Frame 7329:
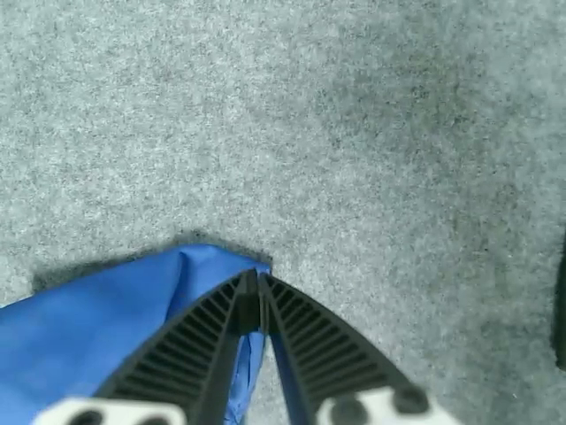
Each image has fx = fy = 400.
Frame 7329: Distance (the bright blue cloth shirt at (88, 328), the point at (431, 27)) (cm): 25.4
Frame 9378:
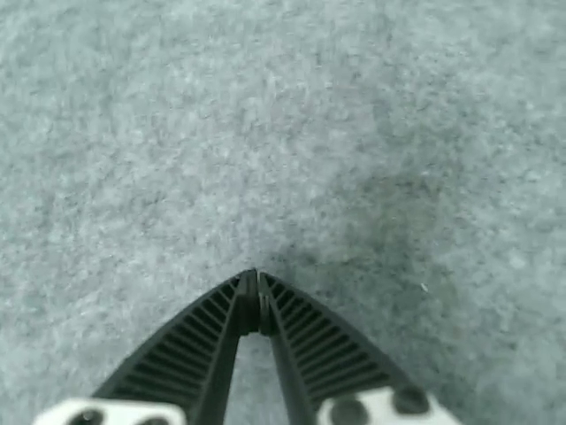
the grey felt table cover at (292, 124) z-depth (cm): 17.7
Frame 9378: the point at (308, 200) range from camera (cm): 16.7
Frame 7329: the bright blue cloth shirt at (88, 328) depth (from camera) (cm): 21.7
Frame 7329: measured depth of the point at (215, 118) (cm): 24.4
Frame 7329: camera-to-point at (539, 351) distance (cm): 24.1
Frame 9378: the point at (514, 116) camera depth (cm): 17.5
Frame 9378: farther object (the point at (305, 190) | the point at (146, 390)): point at (305, 190)
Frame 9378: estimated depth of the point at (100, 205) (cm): 16.8
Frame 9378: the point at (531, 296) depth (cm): 15.4
